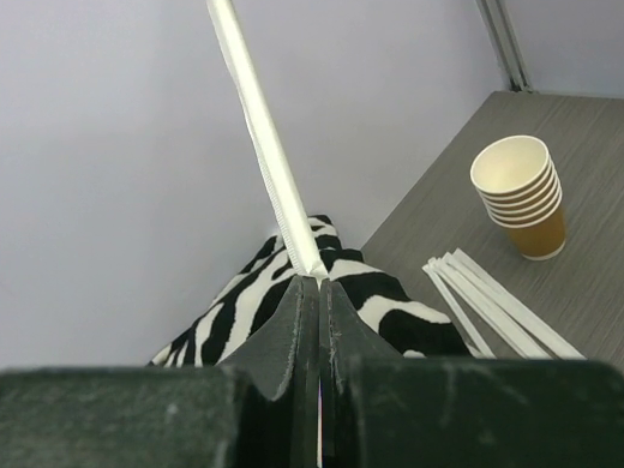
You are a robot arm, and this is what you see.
what depth is the spot at (42, 117) at
Use m. A rough figure will do. Reply in plain English. -> Somewhere near 0.52 meters.
How far is the spot at (321, 65) located from the spot at (551, 202)? Use m. A rough figure will do. Reply in plain English. -> I get 0.37 meters.
Could you figure out which of the spot at (551, 202) and the spot at (321, 65) is farther away? Reply in plain English. -> That would be the spot at (321, 65).
Please verify whether the lens is less than 0.4 meters from the spot at (599, 315). -> No
What's the as-the-crow-flies distance from the spot at (599, 315) to the spot at (42, 117)? Use m. A rough figure will do. Reply in plain English. -> They're about 0.66 meters apart.
As seen in the photo, which lies farther from the camera: the spot at (311, 306) or the spot at (585, 336)? Reply in plain English. -> Looks like the spot at (585, 336).
